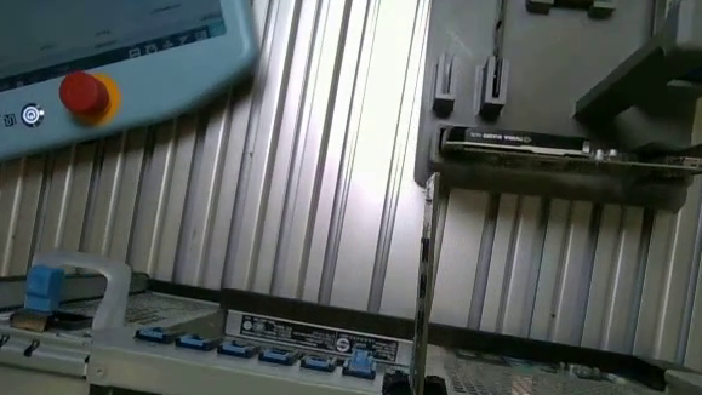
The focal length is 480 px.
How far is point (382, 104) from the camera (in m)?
0.376
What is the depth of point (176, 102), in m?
0.343
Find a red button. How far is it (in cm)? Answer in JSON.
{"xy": [83, 92], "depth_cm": 32.7}
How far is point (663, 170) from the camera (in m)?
0.293
